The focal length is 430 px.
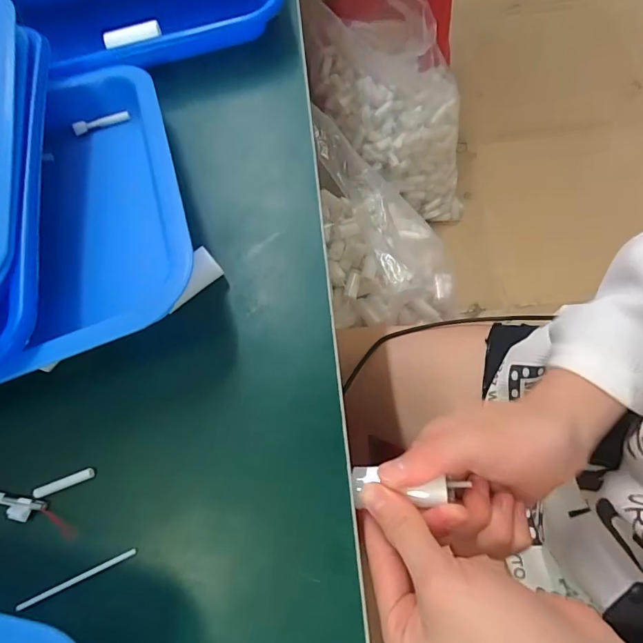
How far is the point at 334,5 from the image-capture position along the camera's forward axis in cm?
88.3

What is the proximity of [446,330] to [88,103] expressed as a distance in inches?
15.23

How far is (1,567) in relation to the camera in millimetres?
213

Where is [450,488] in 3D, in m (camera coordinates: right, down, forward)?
(0.066, 0.085, 0.218)

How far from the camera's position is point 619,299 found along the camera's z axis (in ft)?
0.79

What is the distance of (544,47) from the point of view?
135.4cm

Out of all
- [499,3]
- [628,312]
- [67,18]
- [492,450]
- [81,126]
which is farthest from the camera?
[499,3]

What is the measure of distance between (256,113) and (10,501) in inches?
11.28

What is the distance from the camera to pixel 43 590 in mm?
207

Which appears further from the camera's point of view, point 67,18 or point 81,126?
point 67,18

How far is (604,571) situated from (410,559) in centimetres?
16.4

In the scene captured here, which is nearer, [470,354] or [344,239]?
[470,354]

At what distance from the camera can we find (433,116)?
35.45 inches

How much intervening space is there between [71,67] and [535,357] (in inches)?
16.78

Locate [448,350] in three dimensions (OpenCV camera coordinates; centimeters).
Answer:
(13.5, 3.0, 45.5)

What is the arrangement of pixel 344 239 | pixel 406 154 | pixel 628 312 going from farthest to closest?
pixel 406 154 > pixel 344 239 > pixel 628 312

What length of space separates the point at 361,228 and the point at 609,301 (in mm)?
429

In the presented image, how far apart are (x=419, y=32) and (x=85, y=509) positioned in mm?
968

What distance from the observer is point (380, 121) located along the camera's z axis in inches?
35.04

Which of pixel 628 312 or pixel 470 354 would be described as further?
pixel 470 354

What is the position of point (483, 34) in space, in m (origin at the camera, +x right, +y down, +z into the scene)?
(0.487, -0.861, 1.284)

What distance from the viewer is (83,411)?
234 mm

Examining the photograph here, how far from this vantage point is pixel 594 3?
4.404 feet
